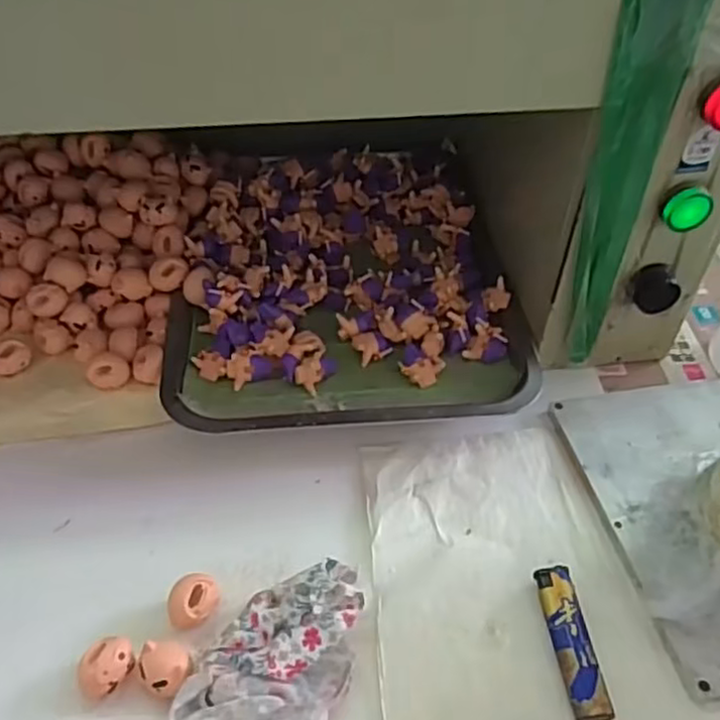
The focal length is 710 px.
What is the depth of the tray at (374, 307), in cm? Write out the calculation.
Edges: (162, 345), (535, 345)
True size ≈ 30.3 cm
Apparent size = 535 - 162 = 373 px
Distance = focal length · true size / apparent size = 710 · 30.3 / 373 = 57.7 cm
